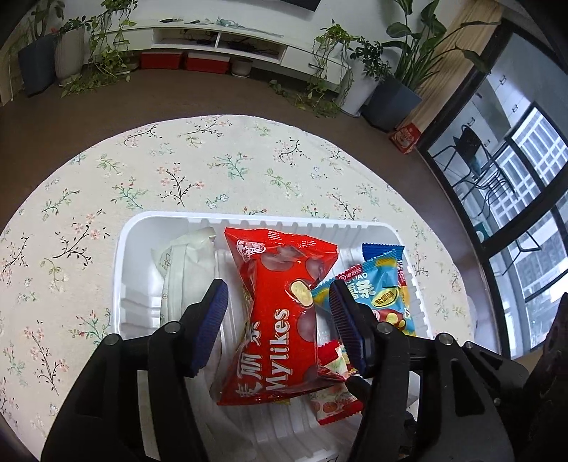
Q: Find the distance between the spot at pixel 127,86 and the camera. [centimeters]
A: 101.1 centimeters
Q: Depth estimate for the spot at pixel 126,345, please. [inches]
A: 2.4 inches
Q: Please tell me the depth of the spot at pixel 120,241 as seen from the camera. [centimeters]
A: 12.4 centimeters
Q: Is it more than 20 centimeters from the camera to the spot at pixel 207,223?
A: No
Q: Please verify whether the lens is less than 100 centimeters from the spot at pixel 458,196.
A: No
